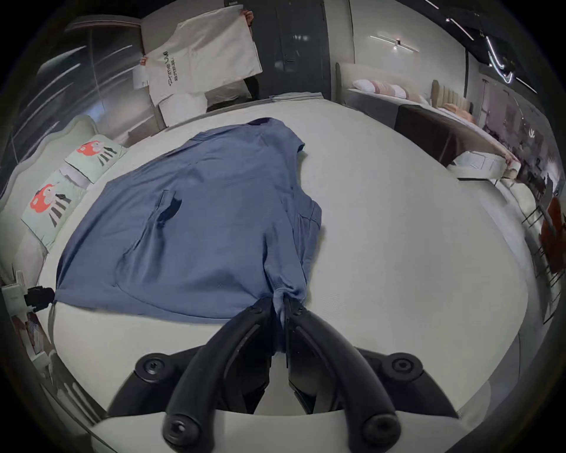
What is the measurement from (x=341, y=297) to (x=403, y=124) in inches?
66.97

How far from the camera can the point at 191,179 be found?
248mm

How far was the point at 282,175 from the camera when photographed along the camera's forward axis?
0.218 m

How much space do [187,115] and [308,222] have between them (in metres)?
2.888

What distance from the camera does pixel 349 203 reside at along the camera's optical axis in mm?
184

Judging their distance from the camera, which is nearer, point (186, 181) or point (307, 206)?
point (307, 206)

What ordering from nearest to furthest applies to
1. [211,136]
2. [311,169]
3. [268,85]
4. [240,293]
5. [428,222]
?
[240,293] < [428,222] < [311,169] < [211,136] < [268,85]

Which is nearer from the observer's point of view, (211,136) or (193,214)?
(193,214)

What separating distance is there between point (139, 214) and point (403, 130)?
5.920ft

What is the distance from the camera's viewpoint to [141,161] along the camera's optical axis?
44.4 centimetres

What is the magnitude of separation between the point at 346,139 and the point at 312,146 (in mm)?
85

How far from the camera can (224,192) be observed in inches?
8.07

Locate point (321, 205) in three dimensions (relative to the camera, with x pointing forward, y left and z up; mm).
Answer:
(186, -44, 25)

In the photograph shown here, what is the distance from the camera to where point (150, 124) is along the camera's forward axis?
62.80 inches

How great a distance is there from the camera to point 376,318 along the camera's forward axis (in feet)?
0.359

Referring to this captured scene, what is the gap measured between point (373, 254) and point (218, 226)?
161 millimetres

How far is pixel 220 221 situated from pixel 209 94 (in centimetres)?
156.4

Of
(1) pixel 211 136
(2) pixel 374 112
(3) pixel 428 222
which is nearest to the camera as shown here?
(3) pixel 428 222

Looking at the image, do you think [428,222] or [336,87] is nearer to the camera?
[428,222]

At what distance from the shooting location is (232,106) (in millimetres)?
863

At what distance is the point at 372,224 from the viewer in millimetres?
163

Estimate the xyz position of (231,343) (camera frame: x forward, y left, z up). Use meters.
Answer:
(0.060, 0.022, -0.051)

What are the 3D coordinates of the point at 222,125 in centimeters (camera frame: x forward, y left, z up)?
(50.2, 21.5, 36.5)
